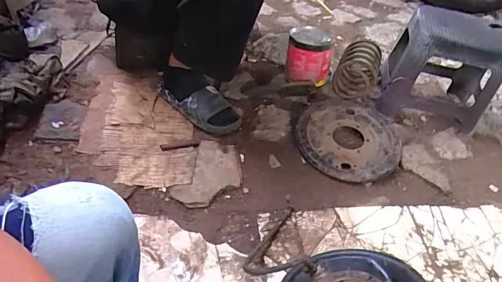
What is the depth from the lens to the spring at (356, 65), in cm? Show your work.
Edge pixels: (356, 40), (356, 98)
Actual size across the line of sight ≈ 19.9 cm
Size in the image = 98 − 40 = 58 px
Focal length ≈ 380 px
Depth = focal length × actual size / size in the image = 380 × 19.9 / 58 = 130.4 cm
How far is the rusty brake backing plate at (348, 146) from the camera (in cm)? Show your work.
Edge pixels: (296, 142), (401, 142)
Actual size across the line of sight ≈ 31.7 cm
Size in the image = 401 − 296 = 105 px
Depth = focal length × actual size / size in the image = 380 × 31.7 / 105 = 114.7 cm
